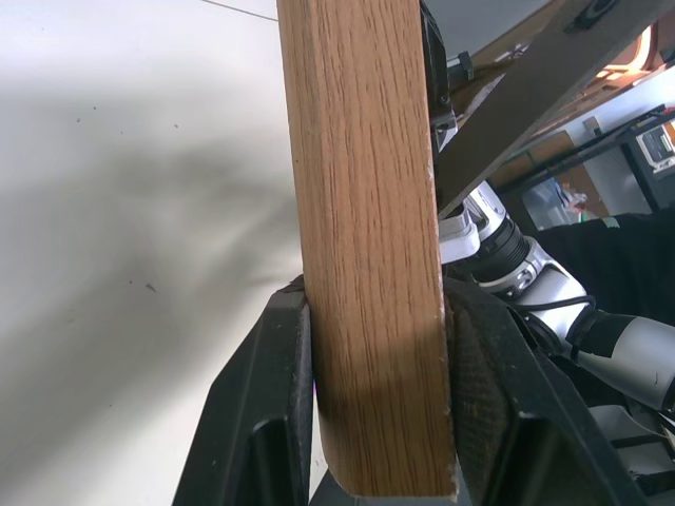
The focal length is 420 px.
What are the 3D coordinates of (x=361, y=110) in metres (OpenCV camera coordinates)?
(0.005, -0.030, 0.087)

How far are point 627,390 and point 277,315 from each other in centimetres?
34.4

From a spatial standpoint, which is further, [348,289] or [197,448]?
[348,289]

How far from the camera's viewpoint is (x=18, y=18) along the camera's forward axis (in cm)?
21.3

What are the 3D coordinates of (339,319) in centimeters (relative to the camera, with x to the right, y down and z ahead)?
(0.0, 1.3, 8.3)

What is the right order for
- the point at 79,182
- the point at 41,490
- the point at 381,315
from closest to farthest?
the point at 381,315, the point at 41,490, the point at 79,182

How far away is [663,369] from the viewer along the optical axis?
295 millimetres

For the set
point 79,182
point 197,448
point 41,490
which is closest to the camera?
point 197,448

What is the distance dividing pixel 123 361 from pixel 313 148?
0.155 m

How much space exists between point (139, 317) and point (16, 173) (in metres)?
0.085

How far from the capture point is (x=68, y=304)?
180mm

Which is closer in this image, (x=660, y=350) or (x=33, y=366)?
(x=33, y=366)

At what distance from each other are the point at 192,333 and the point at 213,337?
0.013 meters

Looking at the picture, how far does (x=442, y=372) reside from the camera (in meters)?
0.081

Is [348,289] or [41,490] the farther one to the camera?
[41,490]

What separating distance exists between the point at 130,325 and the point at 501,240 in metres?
0.261

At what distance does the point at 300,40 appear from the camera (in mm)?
91

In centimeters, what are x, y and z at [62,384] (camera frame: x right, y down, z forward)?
(-11.2, 5.3, 16.7)

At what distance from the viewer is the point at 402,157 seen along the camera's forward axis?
0.282ft

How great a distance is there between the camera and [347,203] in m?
0.086

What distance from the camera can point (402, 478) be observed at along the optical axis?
84mm

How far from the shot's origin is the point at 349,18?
0.287 feet

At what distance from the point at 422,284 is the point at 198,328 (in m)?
0.178
